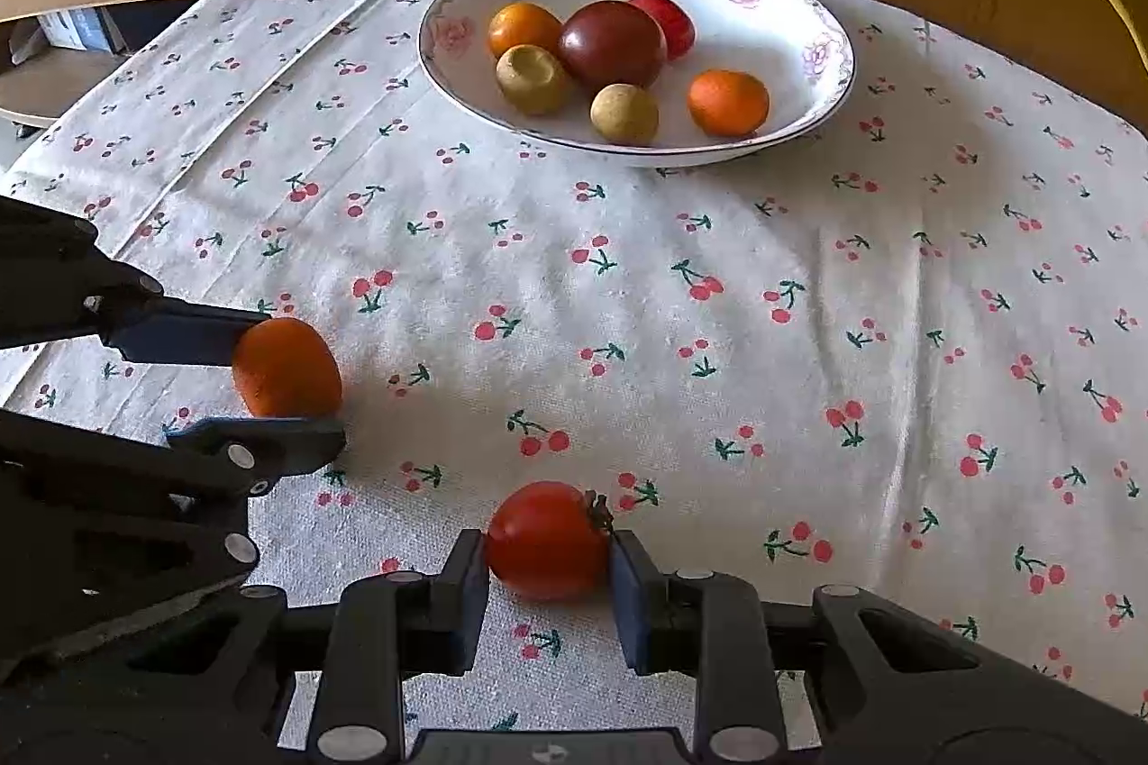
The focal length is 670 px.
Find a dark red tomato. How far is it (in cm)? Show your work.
Location: (547, 541)
Endpoints: (543, 600), (551, 482)
Apparent size = √((551 - 543)² + (600 - 482)²) = 118 px
True size ≈ 2.7 cm
Distance = focal length · true size / apparent size = 670 · 2.7 / 118 = 15.3 cm
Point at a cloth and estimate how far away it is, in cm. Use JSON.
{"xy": [897, 354], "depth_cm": 19.4}
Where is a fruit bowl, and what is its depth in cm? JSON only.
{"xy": [757, 24], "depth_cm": 27.2}
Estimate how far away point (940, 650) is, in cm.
6.7
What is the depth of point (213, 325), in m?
0.17
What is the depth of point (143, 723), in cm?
5.0
